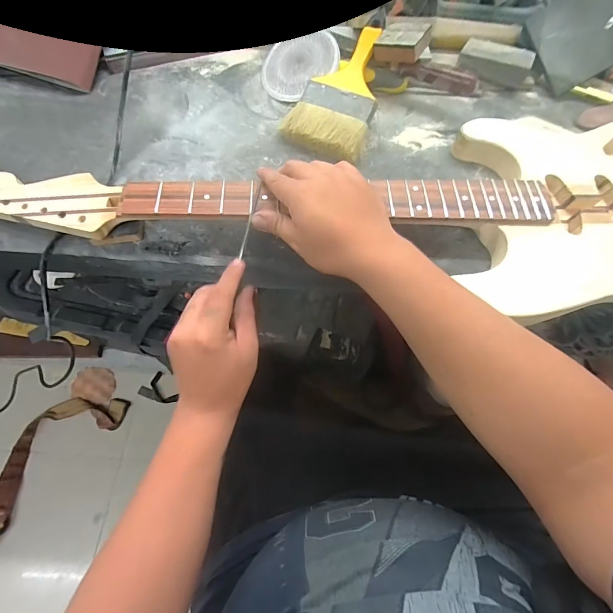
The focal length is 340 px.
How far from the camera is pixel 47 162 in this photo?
43.3cm

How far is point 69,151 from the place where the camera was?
445 mm

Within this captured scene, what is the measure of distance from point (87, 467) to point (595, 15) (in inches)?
55.94

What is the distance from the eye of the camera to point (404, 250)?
31.4 cm

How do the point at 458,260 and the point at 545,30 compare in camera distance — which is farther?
the point at 545,30

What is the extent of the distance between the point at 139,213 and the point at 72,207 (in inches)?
3.13

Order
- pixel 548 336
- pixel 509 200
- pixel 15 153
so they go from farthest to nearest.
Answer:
pixel 548 336, pixel 15 153, pixel 509 200

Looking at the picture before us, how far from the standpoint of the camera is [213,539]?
0.41 meters

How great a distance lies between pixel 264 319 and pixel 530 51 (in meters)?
0.67

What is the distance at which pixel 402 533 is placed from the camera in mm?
319

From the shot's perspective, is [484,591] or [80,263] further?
[80,263]

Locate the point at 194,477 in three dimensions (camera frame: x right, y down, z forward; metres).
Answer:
(-0.106, 0.162, 0.326)

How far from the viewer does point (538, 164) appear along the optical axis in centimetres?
42.2

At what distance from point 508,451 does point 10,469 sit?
1.20m

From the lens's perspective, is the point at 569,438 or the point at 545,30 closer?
the point at 569,438

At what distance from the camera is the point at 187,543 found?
313 millimetres

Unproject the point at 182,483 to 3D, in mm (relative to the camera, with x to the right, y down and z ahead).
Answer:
(-116, 165, 321)

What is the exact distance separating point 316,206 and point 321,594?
32.0cm

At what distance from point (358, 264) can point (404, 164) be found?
0.745 ft

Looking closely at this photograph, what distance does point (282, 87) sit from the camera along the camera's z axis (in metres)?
0.50

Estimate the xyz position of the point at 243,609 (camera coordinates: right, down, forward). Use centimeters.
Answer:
(-5.5, 26.5, 30.0)

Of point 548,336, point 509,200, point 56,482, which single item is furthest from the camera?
point 56,482

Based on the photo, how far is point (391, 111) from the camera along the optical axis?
1.649 ft
